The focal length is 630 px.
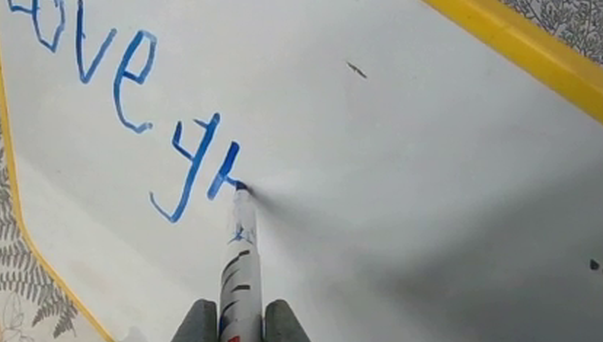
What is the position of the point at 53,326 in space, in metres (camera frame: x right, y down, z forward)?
(-0.161, 0.100, 0.387)

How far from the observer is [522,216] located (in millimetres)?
128

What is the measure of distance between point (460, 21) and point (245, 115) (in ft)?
0.235

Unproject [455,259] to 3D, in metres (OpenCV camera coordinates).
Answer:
(0.035, 0.020, 0.145)

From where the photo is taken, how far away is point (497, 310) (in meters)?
0.142

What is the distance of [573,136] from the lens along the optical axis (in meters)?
0.115

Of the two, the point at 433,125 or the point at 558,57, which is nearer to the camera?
the point at 558,57

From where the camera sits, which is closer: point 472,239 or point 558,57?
point 558,57

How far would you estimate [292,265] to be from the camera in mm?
191

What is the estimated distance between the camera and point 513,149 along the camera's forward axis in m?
0.124

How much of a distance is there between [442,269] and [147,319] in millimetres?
182

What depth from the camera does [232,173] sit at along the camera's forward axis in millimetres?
193

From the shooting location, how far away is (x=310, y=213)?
17.4 cm

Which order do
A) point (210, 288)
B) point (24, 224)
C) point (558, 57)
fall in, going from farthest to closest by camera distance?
1. point (24, 224)
2. point (210, 288)
3. point (558, 57)

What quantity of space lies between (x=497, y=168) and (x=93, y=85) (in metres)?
0.157

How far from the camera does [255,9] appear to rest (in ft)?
0.517

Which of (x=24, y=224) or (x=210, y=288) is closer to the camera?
(x=210, y=288)

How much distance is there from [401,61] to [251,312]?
0.061 meters

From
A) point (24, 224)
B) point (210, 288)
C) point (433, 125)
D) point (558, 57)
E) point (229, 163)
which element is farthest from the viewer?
point (24, 224)

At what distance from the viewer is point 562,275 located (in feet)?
0.417

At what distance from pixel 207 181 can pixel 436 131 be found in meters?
0.091

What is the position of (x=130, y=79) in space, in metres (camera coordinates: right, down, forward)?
(-0.058, -0.030, 0.211)

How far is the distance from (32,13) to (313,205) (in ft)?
0.469
